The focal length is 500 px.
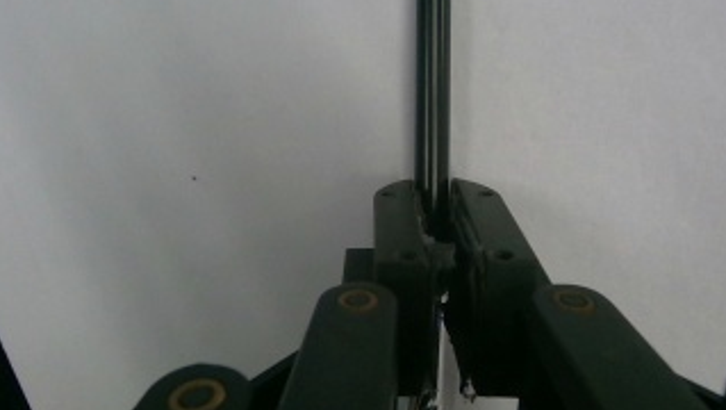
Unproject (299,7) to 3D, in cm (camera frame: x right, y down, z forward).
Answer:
(-1.4, -4.4, 11.2)

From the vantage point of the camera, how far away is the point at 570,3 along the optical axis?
105 millimetres

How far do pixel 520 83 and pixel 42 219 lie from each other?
0.117 meters

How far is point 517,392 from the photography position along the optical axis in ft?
0.242

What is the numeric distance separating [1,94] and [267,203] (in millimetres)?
70

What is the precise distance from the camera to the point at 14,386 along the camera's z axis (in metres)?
0.125

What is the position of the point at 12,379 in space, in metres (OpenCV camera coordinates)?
(-0.085, 0.043, 0.125)

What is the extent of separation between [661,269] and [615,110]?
36mm

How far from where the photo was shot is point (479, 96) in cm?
10.8

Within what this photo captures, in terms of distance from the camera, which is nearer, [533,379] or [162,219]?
[533,379]

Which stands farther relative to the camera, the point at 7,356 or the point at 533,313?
the point at 7,356

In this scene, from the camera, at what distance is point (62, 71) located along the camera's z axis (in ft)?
0.391

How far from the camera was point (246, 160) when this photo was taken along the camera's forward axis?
11.5 cm

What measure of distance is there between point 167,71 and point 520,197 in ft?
0.281

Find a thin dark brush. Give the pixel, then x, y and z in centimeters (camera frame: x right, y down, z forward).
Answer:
(431, 64), at (1.5, -3.0, 10.5)

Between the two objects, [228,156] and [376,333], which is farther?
[228,156]

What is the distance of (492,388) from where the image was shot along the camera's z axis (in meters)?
0.074

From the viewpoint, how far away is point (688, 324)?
0.346 ft
